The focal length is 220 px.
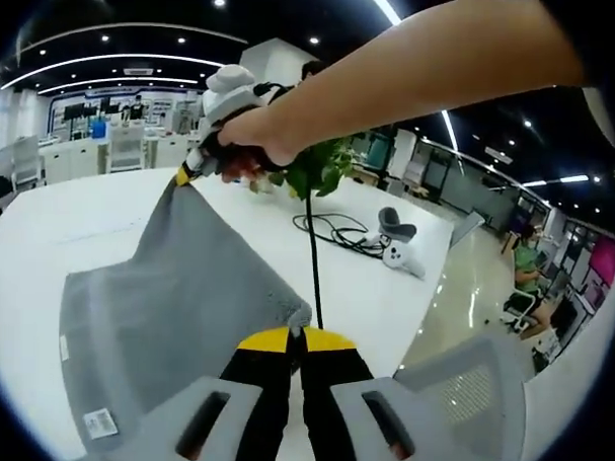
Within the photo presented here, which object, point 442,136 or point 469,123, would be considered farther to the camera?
point 442,136

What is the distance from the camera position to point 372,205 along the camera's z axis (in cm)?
114.1

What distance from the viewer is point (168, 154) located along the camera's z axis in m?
2.11

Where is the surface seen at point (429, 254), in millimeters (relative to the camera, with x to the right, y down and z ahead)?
(450, 89, 702)

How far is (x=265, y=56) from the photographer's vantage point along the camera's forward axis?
8.749 feet

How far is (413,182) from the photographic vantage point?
5.94 metres

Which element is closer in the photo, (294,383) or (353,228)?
(294,383)

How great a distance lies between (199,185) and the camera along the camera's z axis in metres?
0.77

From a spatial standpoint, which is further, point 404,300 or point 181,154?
point 181,154

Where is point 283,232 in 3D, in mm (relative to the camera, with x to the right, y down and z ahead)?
(-67, 6, 588)

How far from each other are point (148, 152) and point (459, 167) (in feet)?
23.29

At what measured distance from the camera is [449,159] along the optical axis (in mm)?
5113

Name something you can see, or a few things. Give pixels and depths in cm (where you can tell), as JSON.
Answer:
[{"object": "white table", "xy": [50, 216]}, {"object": "small white label", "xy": [100, 423]}, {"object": "white controller", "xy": [398, 249], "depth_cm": 55.3}, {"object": "grey towel", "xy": [181, 297]}, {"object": "leafy green plant", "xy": [317, 171], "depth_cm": 66.2}, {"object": "black cable", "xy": [337, 233]}]

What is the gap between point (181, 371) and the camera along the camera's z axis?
0.17m

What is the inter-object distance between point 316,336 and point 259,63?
13.311 feet

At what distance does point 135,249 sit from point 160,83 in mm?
6295

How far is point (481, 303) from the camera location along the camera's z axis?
1.92 meters

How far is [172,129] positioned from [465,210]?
7.33m
